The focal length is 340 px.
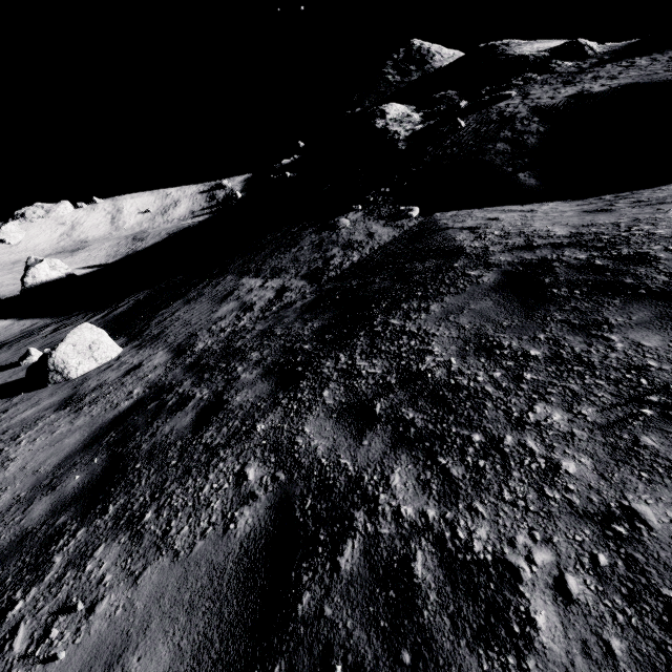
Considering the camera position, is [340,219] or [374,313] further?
[340,219]

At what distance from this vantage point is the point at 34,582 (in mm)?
2484

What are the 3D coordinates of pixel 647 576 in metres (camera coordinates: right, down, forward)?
(1.33, 1.03, 1.44)

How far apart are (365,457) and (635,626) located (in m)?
1.55

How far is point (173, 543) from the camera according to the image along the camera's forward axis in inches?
93.7

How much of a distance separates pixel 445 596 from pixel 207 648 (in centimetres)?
126

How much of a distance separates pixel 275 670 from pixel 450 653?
0.82 metres

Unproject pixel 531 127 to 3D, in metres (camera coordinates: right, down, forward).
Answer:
(8.62, -9.17, 14.79)

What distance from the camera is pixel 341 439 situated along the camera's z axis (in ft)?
9.12

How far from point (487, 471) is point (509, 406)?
622 millimetres

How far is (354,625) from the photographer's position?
1.63 meters

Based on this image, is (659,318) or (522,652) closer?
(522,652)

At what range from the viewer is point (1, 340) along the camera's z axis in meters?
21.2

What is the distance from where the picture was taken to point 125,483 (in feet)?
10.7

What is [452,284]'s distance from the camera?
4.92 m

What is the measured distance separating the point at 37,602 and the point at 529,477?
3348mm

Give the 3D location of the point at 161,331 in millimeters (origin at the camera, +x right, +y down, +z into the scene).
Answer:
(-4971, -134, 9555)

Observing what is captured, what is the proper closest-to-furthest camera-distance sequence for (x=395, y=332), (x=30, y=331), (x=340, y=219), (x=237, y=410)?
(x=237, y=410) → (x=395, y=332) → (x=340, y=219) → (x=30, y=331)

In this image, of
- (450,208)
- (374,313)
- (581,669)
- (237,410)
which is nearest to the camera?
(581,669)

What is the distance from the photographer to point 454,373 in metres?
3.07

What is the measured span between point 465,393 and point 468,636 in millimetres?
1642

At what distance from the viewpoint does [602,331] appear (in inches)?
115

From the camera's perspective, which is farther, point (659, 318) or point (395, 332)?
point (395, 332)
